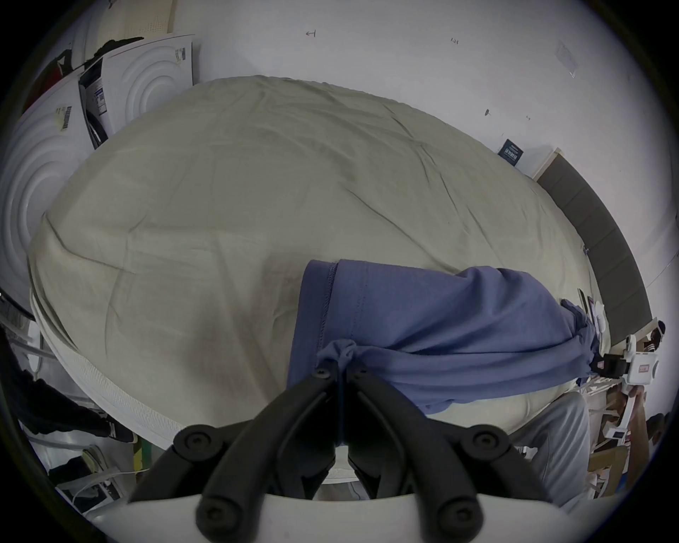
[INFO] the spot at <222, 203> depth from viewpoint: 17.2 cm.
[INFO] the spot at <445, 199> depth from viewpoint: 25.9 cm.
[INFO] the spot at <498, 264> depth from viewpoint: 22.4 cm.
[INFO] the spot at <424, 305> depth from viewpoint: 13.7 cm.
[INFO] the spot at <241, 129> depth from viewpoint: 25.1 cm.
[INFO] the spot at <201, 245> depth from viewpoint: 14.6 cm.
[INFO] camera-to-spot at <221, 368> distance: 10.9 cm.
